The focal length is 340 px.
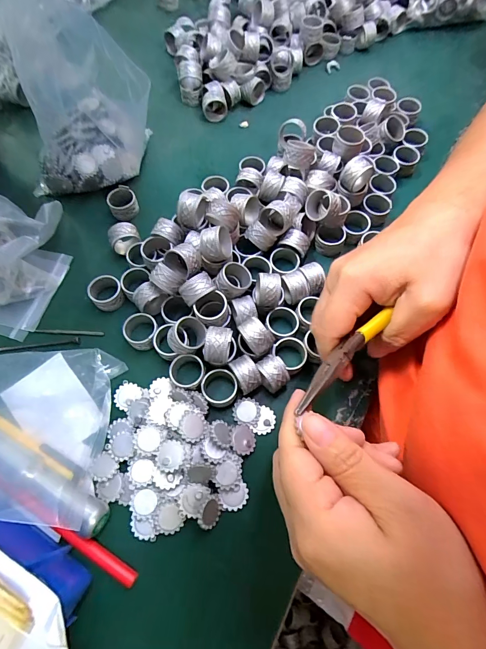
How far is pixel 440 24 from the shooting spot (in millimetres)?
448

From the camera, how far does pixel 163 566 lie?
224 millimetres

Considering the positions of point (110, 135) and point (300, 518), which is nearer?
point (300, 518)

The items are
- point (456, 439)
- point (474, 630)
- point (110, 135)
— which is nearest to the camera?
point (474, 630)

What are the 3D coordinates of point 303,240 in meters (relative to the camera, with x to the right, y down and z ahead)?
(0.054, -0.075, 0.306)

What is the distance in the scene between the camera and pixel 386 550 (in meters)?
0.131

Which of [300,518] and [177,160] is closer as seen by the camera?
[300,518]

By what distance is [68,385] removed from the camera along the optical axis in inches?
10.75

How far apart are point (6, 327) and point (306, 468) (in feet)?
0.916

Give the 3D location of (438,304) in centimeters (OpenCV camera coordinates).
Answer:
(10.9, -1.1, 19.0)

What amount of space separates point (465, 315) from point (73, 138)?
37.6 cm

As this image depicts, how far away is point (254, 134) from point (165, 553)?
1.374 feet

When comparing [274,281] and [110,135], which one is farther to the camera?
[110,135]

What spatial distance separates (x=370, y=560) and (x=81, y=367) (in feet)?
0.772

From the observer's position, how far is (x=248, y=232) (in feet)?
1.007

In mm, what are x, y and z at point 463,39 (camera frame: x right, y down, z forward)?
(293, -379, 453)

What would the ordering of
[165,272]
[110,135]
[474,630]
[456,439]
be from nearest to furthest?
[474,630] < [456,439] < [165,272] < [110,135]

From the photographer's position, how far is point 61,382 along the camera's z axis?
0.274 metres

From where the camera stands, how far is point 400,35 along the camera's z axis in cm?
44.7

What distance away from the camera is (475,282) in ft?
0.579

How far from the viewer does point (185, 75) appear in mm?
393

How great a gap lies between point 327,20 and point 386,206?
0.278m

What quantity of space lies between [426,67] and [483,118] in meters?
0.275
